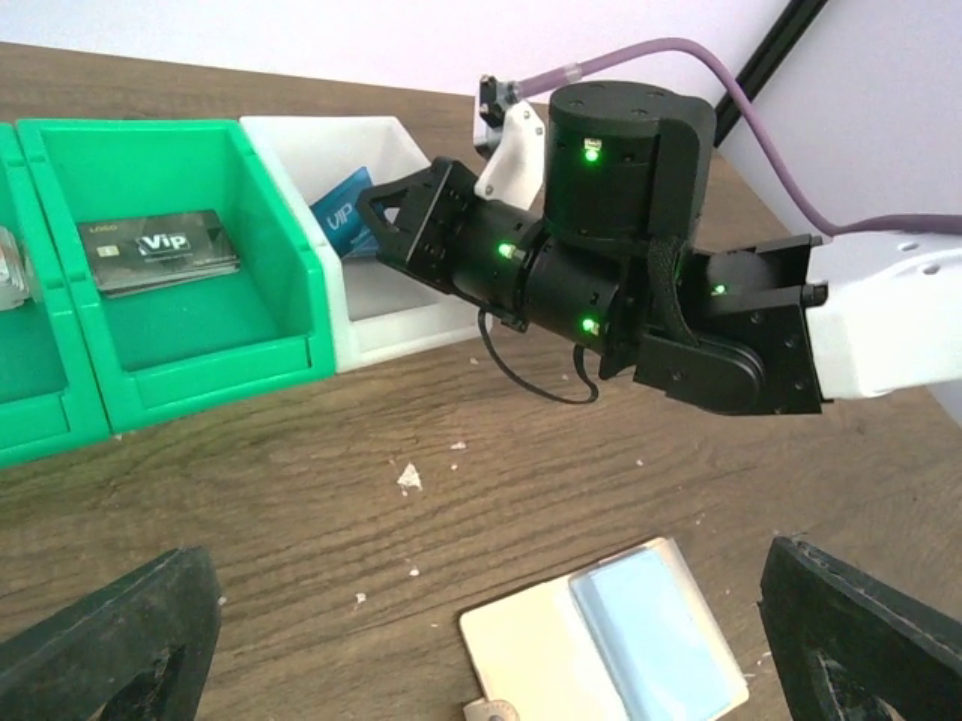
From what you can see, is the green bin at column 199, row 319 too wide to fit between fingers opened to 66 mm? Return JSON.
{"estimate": true}
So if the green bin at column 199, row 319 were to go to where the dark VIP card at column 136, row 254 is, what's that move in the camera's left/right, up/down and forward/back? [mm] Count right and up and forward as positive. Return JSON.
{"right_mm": -43, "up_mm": 42, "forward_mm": 2}
